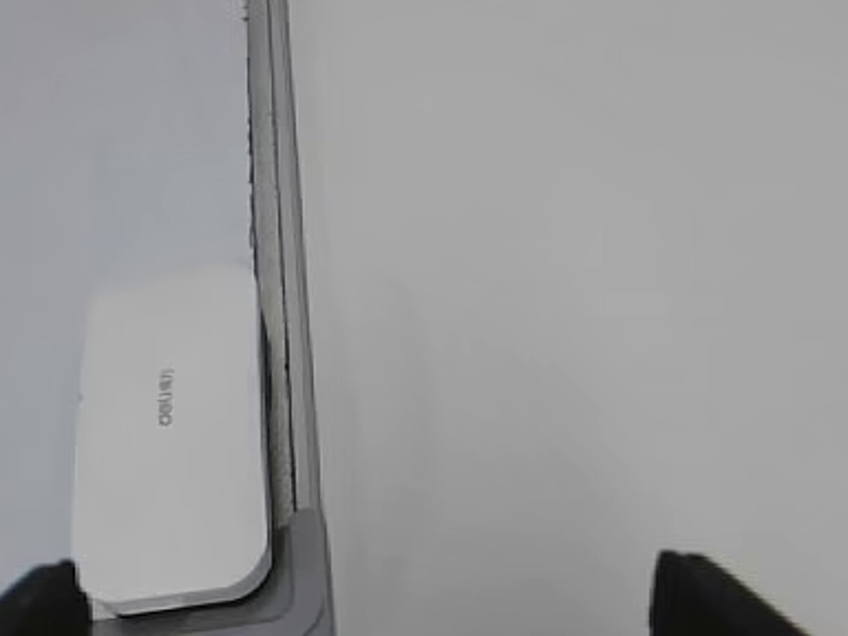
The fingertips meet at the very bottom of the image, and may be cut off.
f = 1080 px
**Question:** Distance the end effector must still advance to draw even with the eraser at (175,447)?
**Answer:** 22.0cm

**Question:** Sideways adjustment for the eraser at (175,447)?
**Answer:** 5.8cm to the left

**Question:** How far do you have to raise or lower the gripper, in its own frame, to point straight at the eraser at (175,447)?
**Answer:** 8.6cm down

